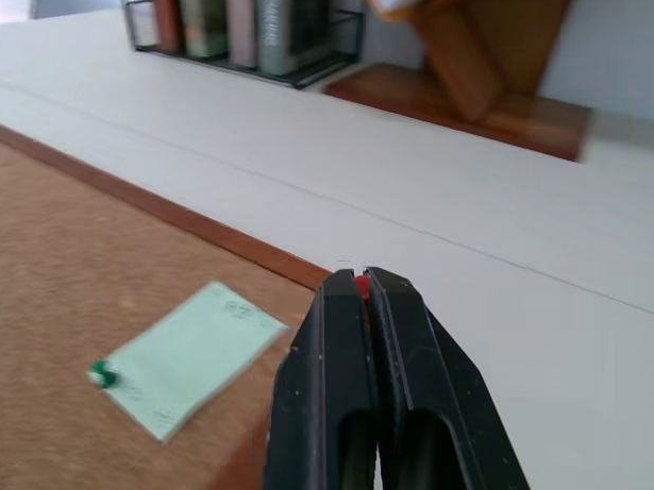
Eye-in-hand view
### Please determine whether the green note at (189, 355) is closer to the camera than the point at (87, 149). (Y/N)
Y.

